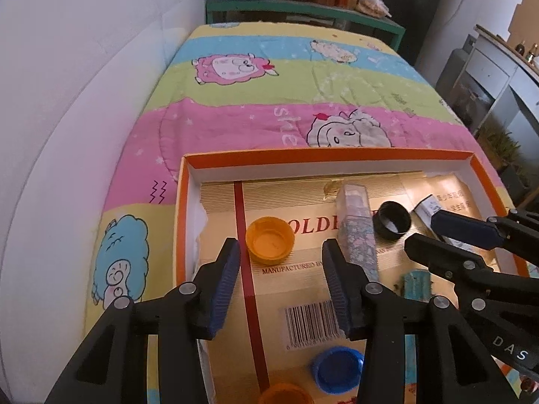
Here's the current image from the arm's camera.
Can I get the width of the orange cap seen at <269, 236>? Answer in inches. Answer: 1.2 in
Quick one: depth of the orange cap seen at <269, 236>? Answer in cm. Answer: 14.5 cm
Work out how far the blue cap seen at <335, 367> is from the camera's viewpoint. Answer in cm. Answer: 9.6 cm
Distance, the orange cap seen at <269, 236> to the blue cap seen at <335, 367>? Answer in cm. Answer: 9.3 cm
